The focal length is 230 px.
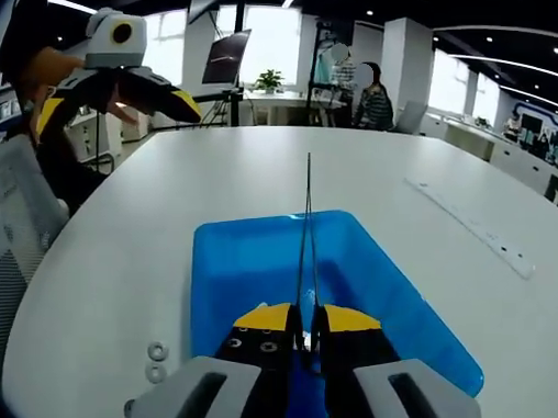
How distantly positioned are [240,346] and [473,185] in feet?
1.881

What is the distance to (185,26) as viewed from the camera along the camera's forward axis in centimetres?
310.0

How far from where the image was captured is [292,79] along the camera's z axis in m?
3.905

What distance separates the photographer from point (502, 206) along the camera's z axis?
309mm

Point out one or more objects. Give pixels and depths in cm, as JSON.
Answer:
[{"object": "blue container", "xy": [243, 263], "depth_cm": 18.0}, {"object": "white desk", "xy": [232, 168], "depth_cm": 40.5}]

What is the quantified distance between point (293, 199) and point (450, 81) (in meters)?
5.819

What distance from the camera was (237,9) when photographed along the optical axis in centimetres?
70.4

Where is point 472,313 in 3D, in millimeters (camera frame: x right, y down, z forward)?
(166, 96, 136)

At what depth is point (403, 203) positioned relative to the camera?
0.310m

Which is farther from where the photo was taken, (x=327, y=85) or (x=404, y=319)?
(x=327, y=85)

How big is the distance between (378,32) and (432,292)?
5339mm

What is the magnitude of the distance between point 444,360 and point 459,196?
0.378 meters

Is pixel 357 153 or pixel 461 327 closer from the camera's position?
pixel 461 327

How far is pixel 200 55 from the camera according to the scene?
11.338 ft

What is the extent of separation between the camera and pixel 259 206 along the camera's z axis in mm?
292

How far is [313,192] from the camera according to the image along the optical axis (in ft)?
1.088

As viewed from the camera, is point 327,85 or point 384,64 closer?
point 327,85

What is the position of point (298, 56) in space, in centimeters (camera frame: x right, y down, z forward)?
(27.8, -289.0, 370.9)
